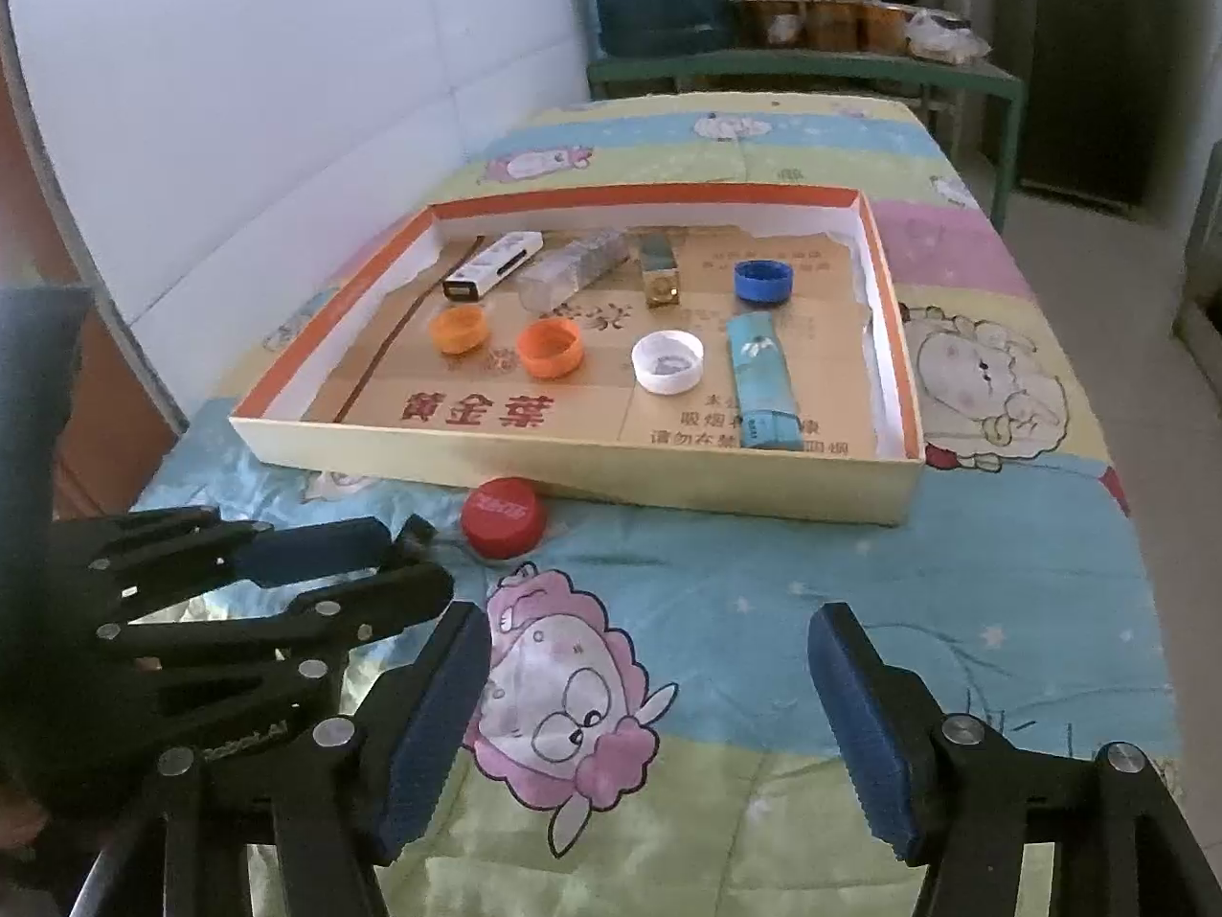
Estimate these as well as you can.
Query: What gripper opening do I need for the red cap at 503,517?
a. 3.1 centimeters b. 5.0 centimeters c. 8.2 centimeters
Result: a
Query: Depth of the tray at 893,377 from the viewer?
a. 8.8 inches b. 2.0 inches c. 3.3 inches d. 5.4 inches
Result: a
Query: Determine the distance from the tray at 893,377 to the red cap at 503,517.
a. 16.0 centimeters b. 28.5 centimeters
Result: a
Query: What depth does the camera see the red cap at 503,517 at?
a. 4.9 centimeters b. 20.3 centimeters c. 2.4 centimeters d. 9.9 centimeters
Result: b
